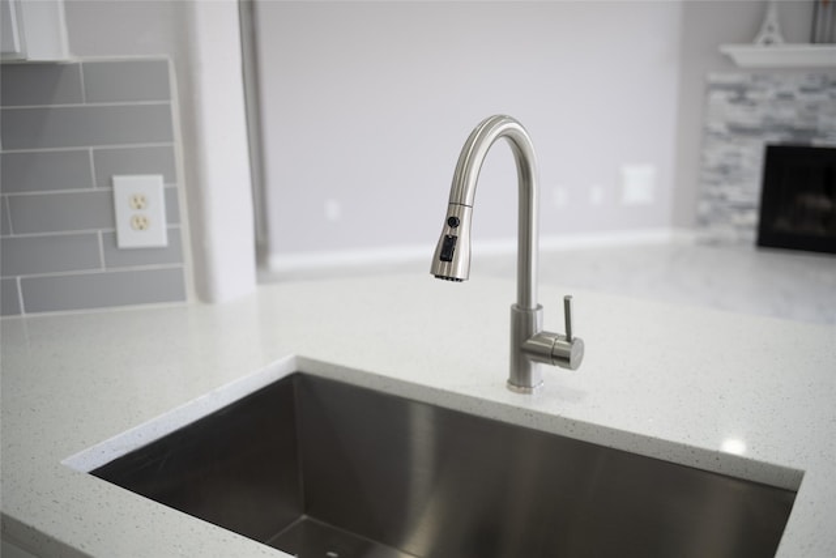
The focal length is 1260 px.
Pick the nearer of the faucet neck at <524, 188> and the outlet cover plate at <140, 211>. Answer in JSON.
=> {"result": "faucet neck"}
Compute the norm of the vector from the chrome kitchen faucet at <527, 254> to the faucet neck at <524, 188>. In centimetres, please. Answer in JSON.
=> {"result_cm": 9}
What's the range from the camera to the spot at <123, 345>, in centimetres? Answer in JSON.
=> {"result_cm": 199}
Report the depth value at the chrome kitchen faucet at <527, 254>. In centimetres, please. Answer in JSON.
=> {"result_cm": 173}
Estimate depth: the spot at <810, 408>. In centimetres, please. Answer in JSON.
=> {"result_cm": 173}
what depth is the spot at <85, 46> at
In centimetres, please. Answer in JSON.
=> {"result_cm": 205}
If I'm looking through this camera, how far away is the spot at <813, 362>, in centimetres? Answer in JSON.
=> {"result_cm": 188}
